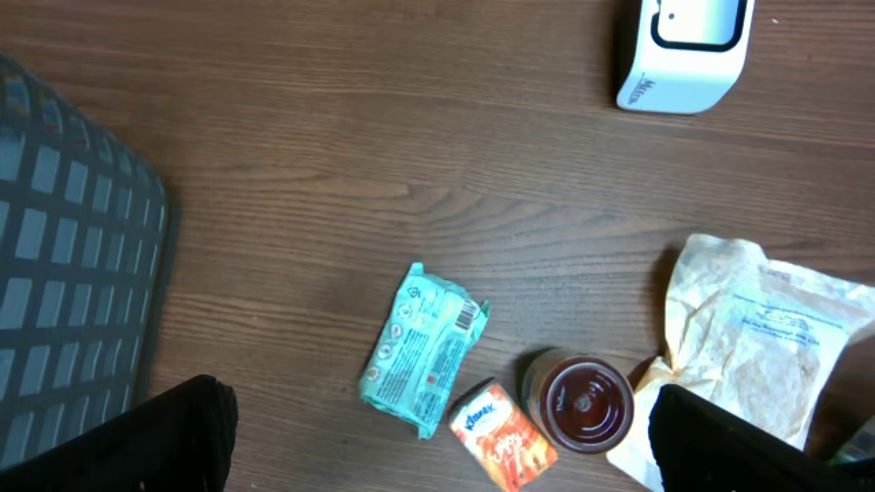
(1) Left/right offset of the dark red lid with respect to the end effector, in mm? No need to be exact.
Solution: Right: 100 millimeters
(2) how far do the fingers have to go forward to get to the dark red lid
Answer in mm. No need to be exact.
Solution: 148 millimeters
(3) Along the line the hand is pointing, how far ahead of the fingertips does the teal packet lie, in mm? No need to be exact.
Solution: 231 millimeters
